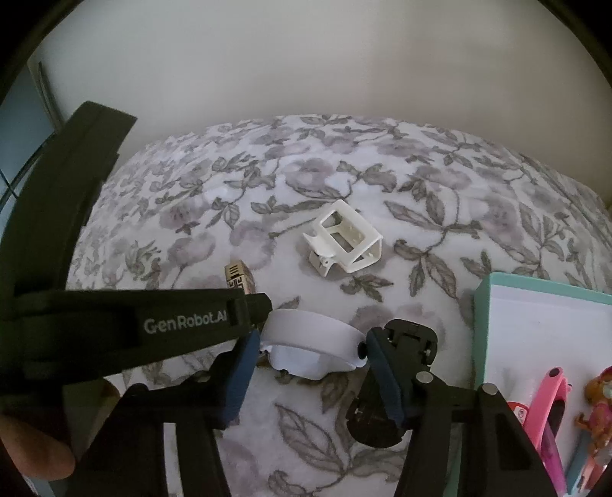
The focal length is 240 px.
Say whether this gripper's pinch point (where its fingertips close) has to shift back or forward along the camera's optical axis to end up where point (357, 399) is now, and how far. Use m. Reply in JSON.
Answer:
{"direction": "back", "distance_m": 0.020}

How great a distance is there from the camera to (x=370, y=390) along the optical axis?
0.359 ft

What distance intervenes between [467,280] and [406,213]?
0.265 feet

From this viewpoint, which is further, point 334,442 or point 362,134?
point 362,134

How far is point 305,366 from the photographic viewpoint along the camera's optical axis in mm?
133

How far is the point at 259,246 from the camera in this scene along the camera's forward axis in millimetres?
208

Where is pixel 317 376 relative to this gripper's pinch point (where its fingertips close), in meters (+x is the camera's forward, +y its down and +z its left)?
(0.007, 0.030, -0.004)

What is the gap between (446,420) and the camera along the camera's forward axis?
51mm

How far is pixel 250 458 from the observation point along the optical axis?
11.4 centimetres

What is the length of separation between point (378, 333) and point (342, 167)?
20.8 centimetres

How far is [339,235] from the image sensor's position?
18.5 centimetres

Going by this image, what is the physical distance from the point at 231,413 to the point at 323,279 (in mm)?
125

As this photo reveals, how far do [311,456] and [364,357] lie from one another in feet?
0.24

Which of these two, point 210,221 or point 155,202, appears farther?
point 155,202

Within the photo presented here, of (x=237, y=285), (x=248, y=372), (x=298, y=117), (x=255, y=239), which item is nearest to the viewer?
(x=248, y=372)

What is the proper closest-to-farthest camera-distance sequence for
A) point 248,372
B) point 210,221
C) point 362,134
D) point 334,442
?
point 248,372 → point 334,442 → point 210,221 → point 362,134

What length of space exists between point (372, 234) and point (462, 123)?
35.3cm

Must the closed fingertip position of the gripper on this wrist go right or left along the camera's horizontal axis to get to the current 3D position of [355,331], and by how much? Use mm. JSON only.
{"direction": "right", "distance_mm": 22}

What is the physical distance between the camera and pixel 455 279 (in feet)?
0.51

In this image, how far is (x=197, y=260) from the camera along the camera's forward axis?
0.702ft

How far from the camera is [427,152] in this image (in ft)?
0.81

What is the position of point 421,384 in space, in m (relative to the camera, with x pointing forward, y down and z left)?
(0.069, 0.040, -0.039)

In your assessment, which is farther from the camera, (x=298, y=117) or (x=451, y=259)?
(x=298, y=117)

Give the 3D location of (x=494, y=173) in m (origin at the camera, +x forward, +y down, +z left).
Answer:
(0.211, -0.121, -0.233)

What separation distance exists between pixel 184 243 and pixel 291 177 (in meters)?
0.14

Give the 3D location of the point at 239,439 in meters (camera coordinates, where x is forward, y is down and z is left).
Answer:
(0.122, 0.113, 0.047)

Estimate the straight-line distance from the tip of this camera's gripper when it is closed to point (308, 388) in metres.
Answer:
0.04
